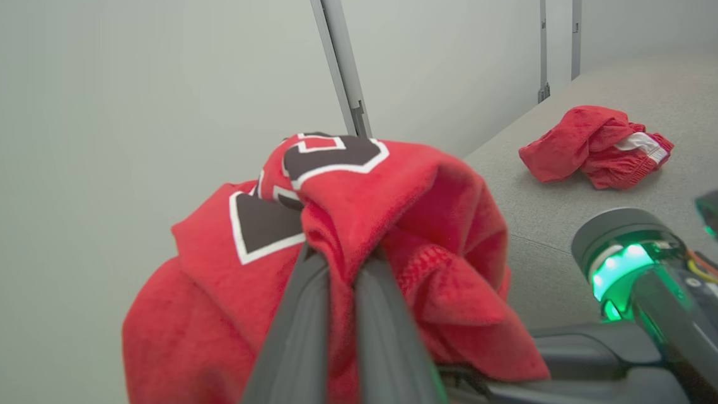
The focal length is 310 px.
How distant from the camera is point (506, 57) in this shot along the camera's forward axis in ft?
3.71

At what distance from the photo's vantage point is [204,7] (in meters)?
0.50

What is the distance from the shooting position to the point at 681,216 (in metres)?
0.37

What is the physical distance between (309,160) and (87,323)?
617 mm

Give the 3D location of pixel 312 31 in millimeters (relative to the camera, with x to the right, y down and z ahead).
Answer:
(-98, -366, 642)

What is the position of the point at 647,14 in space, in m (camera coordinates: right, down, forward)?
(0.941, -0.609, 0.953)

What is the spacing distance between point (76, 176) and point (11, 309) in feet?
0.72

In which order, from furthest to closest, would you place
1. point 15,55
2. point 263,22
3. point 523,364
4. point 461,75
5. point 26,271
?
point 461,75
point 263,22
point 26,271
point 15,55
point 523,364

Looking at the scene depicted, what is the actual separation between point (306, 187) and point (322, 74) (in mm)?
655

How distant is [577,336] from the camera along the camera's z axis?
99mm

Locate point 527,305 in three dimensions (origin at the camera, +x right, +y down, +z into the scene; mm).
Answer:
(247, 153, 461)

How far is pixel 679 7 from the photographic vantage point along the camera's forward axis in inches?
34.72

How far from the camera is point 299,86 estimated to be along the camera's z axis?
2.135 ft

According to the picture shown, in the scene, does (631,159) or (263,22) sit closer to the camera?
(631,159)

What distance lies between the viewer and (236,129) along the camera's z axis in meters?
0.58

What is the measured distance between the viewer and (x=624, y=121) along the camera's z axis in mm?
415

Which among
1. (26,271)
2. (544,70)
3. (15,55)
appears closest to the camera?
(15,55)

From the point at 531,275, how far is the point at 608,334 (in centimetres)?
38.6

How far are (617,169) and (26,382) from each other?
93.5cm

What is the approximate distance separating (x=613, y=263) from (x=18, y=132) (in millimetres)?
643

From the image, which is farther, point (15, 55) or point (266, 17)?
point (266, 17)

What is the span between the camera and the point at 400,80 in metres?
0.84

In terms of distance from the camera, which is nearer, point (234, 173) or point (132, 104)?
point (132, 104)
